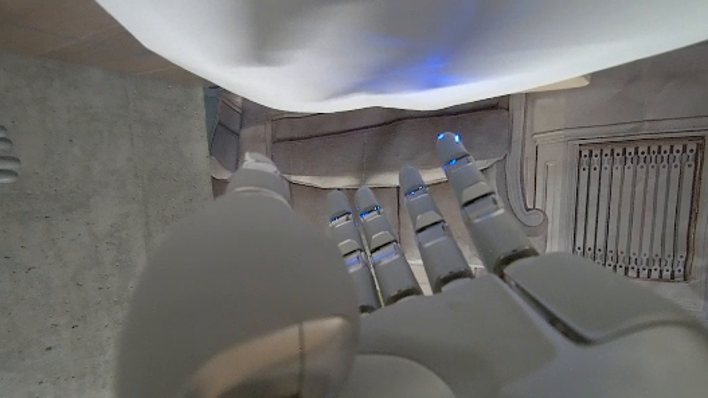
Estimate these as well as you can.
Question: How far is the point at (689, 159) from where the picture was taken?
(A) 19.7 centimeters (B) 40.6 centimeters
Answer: (B) 40.6 centimeters

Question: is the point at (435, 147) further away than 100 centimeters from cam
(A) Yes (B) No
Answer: (B) No

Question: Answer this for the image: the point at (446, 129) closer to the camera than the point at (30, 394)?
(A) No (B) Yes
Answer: (B) Yes

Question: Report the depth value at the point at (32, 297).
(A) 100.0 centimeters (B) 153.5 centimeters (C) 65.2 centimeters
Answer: (C) 65.2 centimeters

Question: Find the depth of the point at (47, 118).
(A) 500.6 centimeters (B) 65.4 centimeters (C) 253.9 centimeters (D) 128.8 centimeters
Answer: (B) 65.4 centimeters

